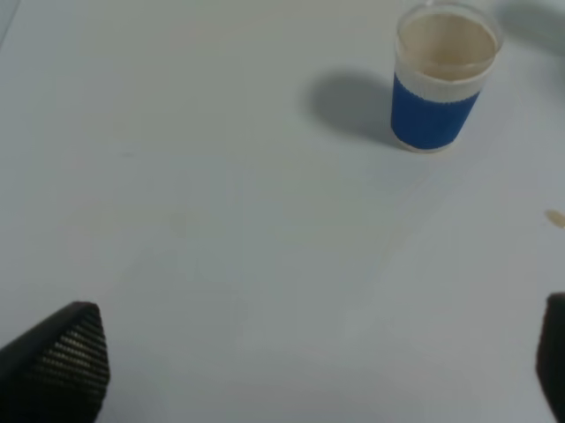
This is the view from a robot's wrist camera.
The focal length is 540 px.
Compute the depth of point (x=335, y=262) in camera coordinates. Report lengths in millimeters.
=> 370 mm.
Report the depth value at point (x=161, y=202). Report lengths in millimeters.
=> 408 mm.
Check: point (x=368, y=244) nearer than 290 mm to camera?
=> No.
Checking: how far is point (x=546, y=198) from my camera right now, in millimeters?
=> 400 mm.
Quick check: how far is point (x=335, y=262) from point (x=161, y=202), in millimeters?
=> 141 mm.
the depth at point (x=324, y=71), in millimeters?
=> 489 mm.
At what distance from the camera does point (x=209, y=62) appear, in millimeters?
=> 499 mm.
Is the separation between point (x=156, y=191) and the camera under 200 mm?
=> No.
